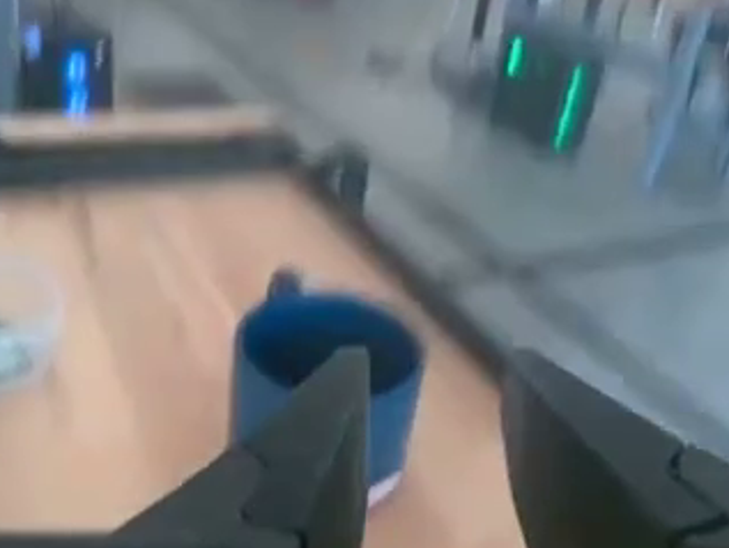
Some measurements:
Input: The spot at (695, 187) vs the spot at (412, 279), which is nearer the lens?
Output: the spot at (412, 279)
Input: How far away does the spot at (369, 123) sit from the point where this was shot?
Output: 3.44 m
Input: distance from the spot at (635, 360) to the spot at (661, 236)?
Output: 0.90 m
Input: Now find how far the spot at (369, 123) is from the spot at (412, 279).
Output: 2.91 m
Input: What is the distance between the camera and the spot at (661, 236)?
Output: 2.76 m
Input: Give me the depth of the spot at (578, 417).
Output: 0.08 m
